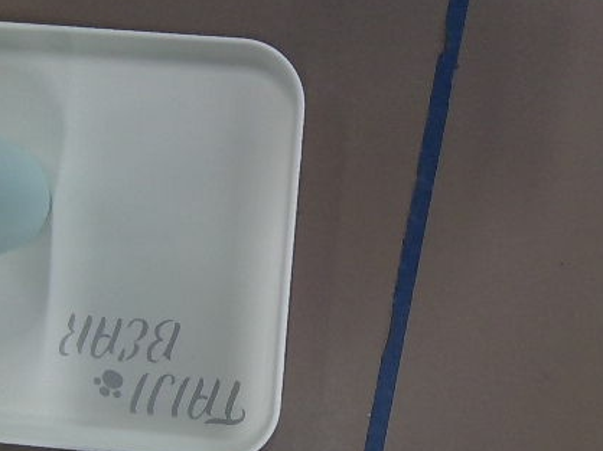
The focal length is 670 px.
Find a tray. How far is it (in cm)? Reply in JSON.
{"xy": [127, 333], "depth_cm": 36.4}
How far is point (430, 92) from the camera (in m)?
0.35
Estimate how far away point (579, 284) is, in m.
0.35
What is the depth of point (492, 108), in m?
0.35
